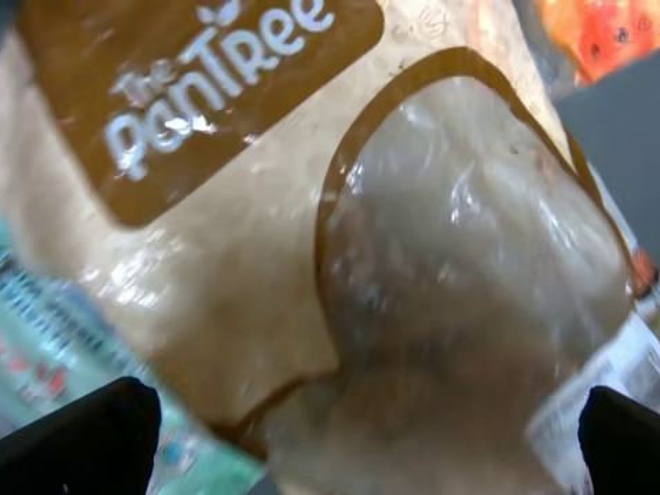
If you removed whichever of the green packet near (17,332) or the white barcode label near (631,366) is further left in the image, which would remain? Answer: The white barcode label.
A list of the two items meant to run from left to right was accidentally written right to left. Which item heads that mistaken list, the green packet near (17,332) or the white barcode label near (631,366)? Answer: The white barcode label.
